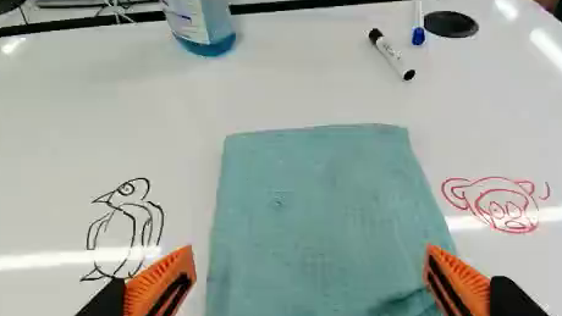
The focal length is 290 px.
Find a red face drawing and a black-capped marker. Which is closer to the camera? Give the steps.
Red face drawing: at (502, 201), depth: about 28.0 cm
Black-capped marker: at (376, 37), depth: about 43.5 cm
Comparison: 28.0 < 43.5
Closer: red face drawing
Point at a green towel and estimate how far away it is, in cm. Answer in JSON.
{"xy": [328, 214], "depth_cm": 25.9}
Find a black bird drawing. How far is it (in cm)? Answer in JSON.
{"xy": [127, 231], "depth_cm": 27.2}
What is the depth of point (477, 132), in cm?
33.4
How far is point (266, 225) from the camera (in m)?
0.254
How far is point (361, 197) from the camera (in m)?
0.269
